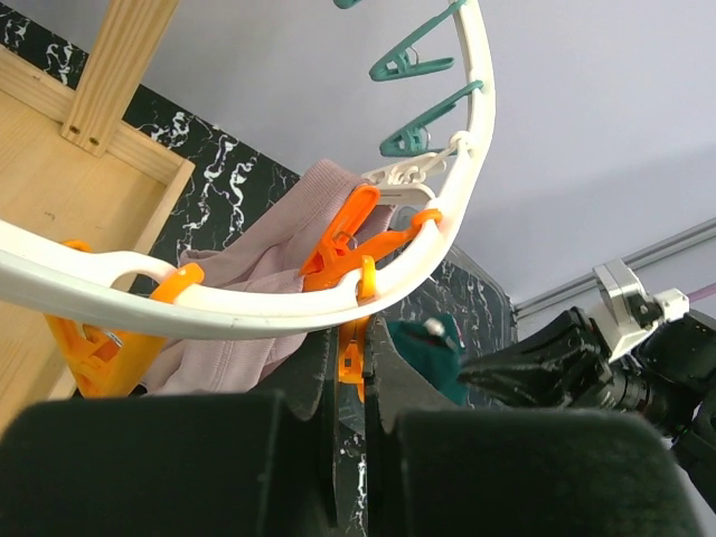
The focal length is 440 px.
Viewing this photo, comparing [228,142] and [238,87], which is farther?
[228,142]

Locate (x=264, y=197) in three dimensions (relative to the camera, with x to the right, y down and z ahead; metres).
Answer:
(-0.151, -0.119, 0.693)

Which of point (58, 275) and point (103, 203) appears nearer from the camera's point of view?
point (58, 275)

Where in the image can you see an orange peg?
(349, 361)

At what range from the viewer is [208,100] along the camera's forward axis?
0.652 metres

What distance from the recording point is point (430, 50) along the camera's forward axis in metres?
0.576

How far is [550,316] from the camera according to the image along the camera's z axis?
106.7 cm

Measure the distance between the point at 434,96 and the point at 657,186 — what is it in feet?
1.498

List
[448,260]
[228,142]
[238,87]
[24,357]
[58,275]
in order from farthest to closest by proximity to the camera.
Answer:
1. [448,260]
2. [228,142]
3. [238,87]
4. [24,357]
5. [58,275]

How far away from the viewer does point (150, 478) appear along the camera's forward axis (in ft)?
0.112

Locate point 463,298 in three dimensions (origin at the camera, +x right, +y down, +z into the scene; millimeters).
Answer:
(225, 56, 947)

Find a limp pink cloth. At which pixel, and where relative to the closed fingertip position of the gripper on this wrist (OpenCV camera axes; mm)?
[280, 242], offset (-50, -39, 138)

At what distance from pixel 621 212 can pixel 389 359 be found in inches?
35.03

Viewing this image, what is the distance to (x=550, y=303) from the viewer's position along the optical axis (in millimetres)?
1070

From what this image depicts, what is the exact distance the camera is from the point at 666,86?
0.616 metres

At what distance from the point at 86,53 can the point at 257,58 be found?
0.235m

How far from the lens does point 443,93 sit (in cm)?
63.3

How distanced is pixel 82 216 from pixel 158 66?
0.852ft

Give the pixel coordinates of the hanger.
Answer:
(258, 318)

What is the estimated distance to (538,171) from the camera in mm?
752
